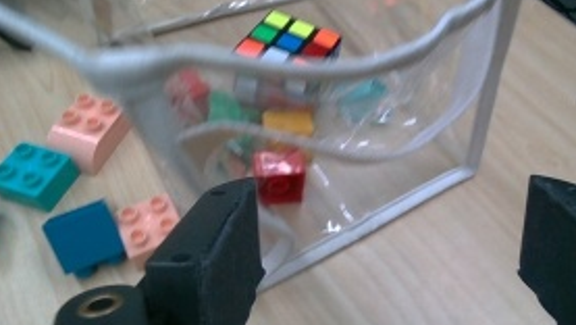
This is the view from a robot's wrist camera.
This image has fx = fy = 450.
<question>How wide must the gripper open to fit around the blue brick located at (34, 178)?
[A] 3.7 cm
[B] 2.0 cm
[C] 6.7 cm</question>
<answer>A</answer>
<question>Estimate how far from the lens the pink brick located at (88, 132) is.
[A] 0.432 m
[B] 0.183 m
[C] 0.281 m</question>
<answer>C</answer>
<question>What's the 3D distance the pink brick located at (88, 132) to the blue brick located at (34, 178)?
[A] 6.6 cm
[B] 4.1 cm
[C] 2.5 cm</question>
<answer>B</answer>
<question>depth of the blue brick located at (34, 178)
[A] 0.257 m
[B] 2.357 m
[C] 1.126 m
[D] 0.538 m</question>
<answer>A</answer>
